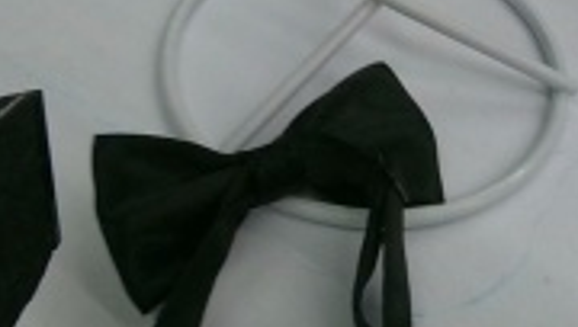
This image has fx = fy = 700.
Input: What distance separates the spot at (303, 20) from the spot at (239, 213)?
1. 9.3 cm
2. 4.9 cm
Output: 1.
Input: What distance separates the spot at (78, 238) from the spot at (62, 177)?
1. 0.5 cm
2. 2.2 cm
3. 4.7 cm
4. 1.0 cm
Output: 2.
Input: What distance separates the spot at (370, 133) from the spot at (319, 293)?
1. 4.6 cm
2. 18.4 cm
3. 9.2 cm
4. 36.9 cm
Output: 1.
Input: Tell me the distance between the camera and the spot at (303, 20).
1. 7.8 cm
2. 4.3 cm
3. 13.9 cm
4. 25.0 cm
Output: 4.
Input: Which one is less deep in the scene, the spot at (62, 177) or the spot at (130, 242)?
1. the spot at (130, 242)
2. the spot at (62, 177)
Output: 1.
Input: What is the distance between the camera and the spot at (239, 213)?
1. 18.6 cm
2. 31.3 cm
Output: 1.
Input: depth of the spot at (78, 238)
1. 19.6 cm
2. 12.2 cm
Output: 1.
